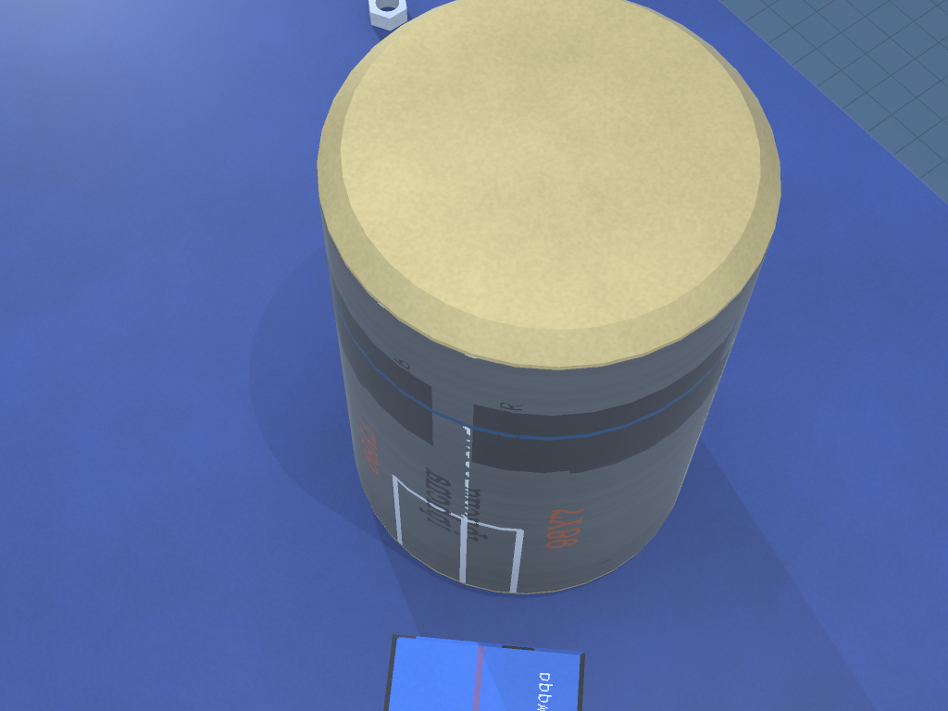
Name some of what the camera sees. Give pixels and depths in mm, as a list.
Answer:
- nut [388,17]: 374 mm

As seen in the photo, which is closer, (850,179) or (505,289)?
(505,289)

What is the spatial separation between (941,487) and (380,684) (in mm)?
131

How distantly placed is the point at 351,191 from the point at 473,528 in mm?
80

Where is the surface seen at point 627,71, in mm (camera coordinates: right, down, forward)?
(25, -46, 233)

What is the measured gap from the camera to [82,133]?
1.185 feet

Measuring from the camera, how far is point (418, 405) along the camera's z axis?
0.777 feet

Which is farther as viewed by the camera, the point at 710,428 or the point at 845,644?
the point at 710,428

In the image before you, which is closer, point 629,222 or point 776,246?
point 629,222

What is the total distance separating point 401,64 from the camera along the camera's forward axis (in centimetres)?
23.3

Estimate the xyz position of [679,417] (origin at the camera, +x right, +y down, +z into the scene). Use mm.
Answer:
(35, 11, 246)

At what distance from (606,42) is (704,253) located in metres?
0.043

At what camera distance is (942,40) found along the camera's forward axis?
5.069 ft

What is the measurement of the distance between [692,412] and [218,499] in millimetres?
116

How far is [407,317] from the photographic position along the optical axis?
21.4cm

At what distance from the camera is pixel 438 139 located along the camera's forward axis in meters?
0.226

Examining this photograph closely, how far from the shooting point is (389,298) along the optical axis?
21.6 cm

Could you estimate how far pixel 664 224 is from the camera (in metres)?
0.219
